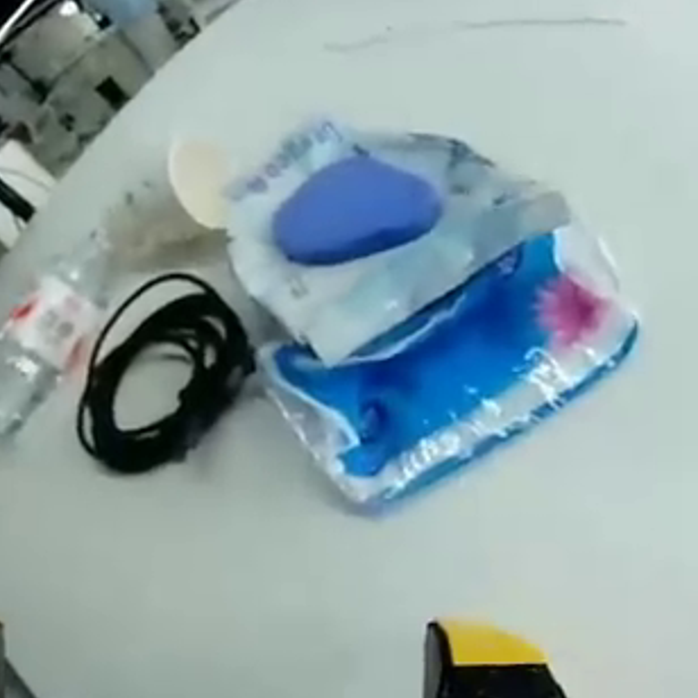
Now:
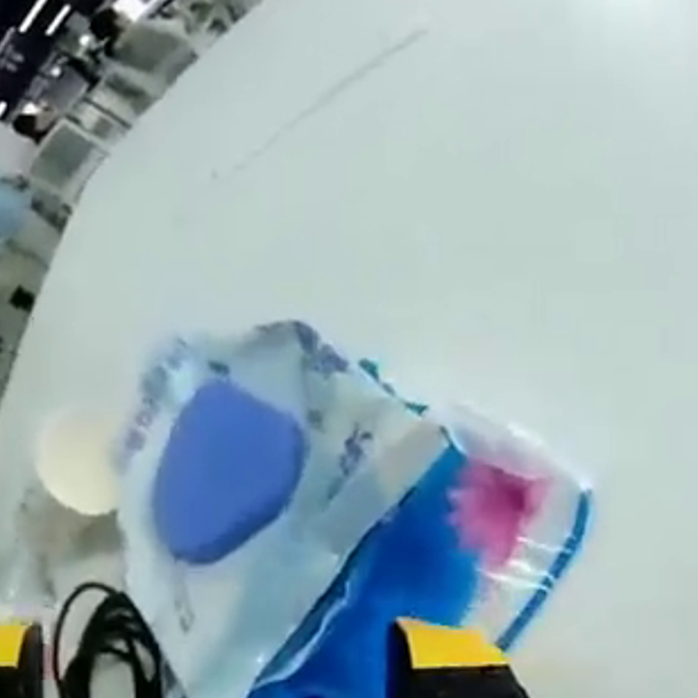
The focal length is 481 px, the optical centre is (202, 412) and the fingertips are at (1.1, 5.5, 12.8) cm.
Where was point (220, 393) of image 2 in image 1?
[360, 166]
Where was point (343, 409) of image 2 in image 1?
[490, 184]
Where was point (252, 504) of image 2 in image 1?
[384, 228]
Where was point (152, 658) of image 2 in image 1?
[218, 349]
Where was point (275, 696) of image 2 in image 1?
[350, 382]
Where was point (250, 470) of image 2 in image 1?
[385, 210]
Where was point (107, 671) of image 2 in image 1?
[151, 367]
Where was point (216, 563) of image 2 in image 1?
[331, 265]
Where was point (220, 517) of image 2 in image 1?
[347, 234]
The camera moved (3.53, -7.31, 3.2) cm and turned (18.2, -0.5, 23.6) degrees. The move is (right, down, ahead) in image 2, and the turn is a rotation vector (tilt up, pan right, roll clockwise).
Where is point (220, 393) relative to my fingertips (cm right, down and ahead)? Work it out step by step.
In image 1: (360, 166)
Lens distortion: too large to triangulate
Estimated depth ~ 22.2 cm
Right of the camera = (x - centre x) * depth / focal length = (220 - 202) * 22.2 / 481 = 0.8 cm
Down from the camera = (y - centre y) * depth / focal length = (393 - 412) * 22.2 / 481 = -0.9 cm
Offset = (right, down, depth) - fingertips = (0.8, -0.9, 22.2) - (1.1, 5.5, 12.8) = (-0.3, -6.4, 9.4) cm
Between the fingers? no
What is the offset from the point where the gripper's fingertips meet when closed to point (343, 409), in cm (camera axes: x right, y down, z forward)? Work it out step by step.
In image 1: (490, 184)
Lens distortion: too large to triangulate
Estimated depth ~ 13.4 cm
Right of the camera ~ 4.1 cm
Down from the camera ~ -0.1 cm
Offset = (right, down, depth) - fingertips = (4.1, -0.1, 13.4) - (1.1, 5.5, 12.8) = (3.0, -5.6, 0.6) cm
Between the fingers? no
